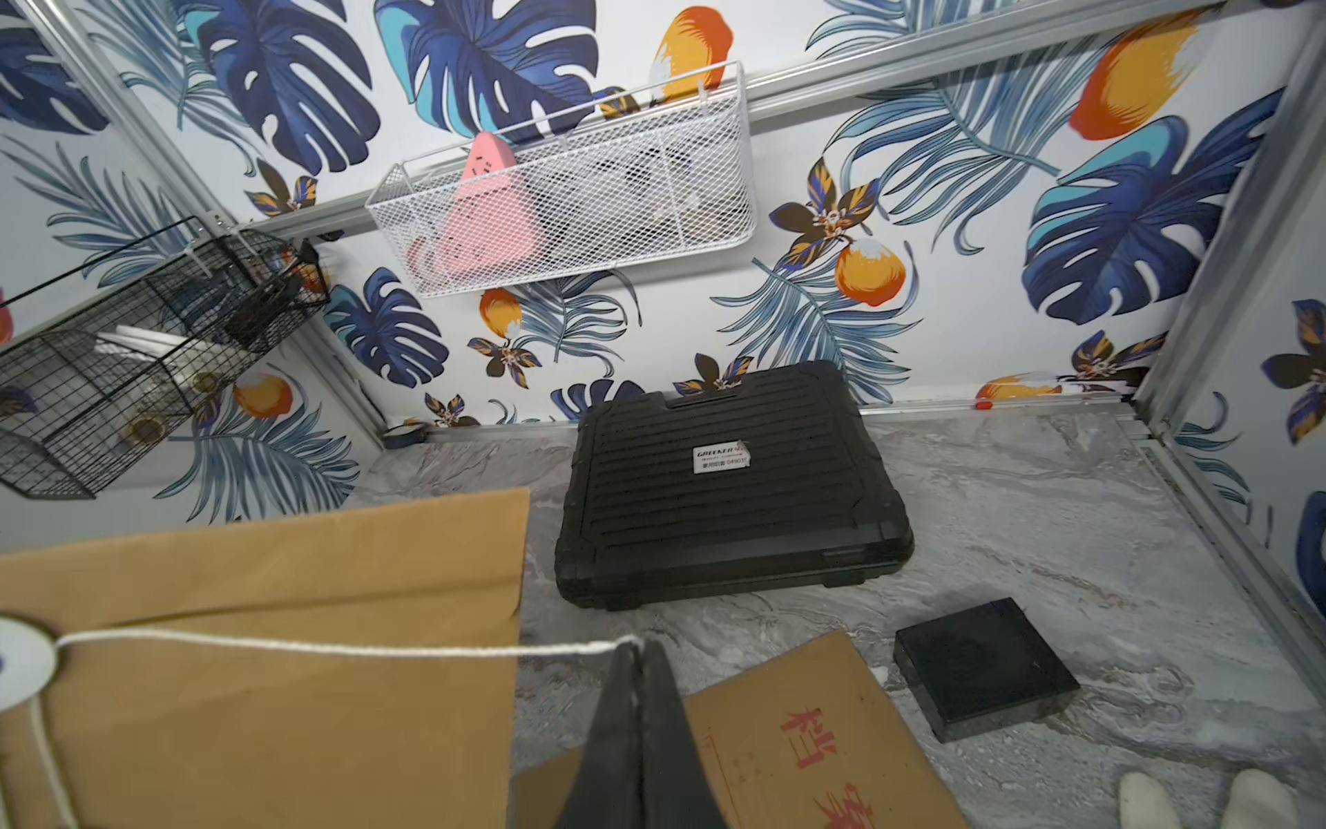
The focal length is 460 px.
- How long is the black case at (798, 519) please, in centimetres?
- 36.3 cm
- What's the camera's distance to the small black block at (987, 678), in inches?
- 14.6 in
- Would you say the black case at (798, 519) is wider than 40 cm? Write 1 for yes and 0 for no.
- 0
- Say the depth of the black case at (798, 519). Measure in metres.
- 0.474 m
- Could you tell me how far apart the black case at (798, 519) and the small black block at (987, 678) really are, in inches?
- 7.2 in
